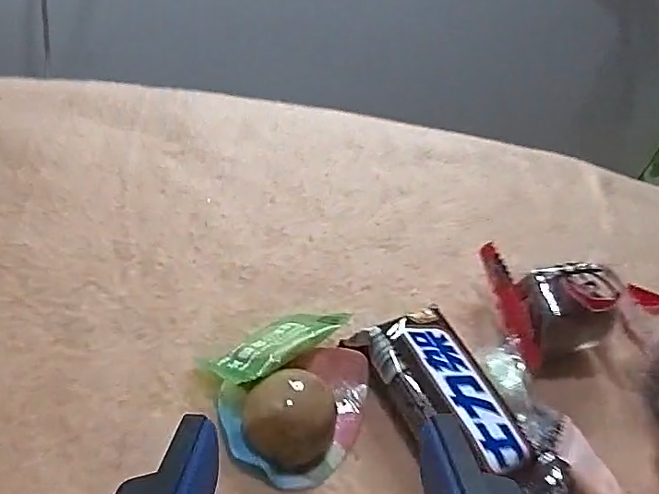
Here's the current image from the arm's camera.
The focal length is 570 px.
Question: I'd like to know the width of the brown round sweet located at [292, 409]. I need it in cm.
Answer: I'd put it at 2.5 centimeters.

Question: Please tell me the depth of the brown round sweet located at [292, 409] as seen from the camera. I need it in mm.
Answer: Its depth is about 149 millimeters.

